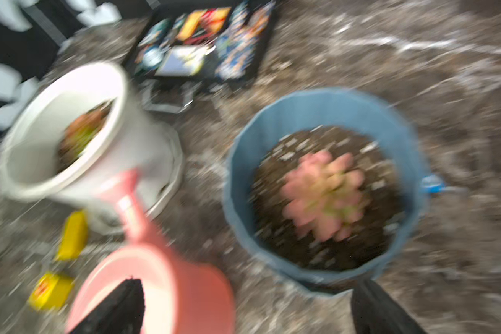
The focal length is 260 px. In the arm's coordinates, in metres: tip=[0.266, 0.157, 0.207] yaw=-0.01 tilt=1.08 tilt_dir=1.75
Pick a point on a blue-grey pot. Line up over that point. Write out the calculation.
Blue-grey pot: at (350, 109)
Going straight down, the gripper lands at: (312, 312)
Gap right in the picture ≈ 0.063 m
Gap up in the picture ≈ 0.132 m
Picture right, in the arm's axes = (cos(yaw), sin(yaw)) = (cos(-0.01), sin(-0.01)) = (1.000, -0.010)
Picture up, in the arm's axes = (-sin(yaw), cos(yaw)) = (0.010, 1.000)
Move = gap right × picture right + gap up × picture up = 0.063 × (1.000, -0.010) + 0.132 × (0.010, 1.000) = (0.064, 0.131) m
Target = tip + move = (0.266, 0.157) + (0.064, 0.131) = (0.330, 0.288) m
Length of the move = √(0.064² + 0.131²) = 0.146 m
Lined up already (within 0.02 m)? 0.146 ≥ 0.02, so no
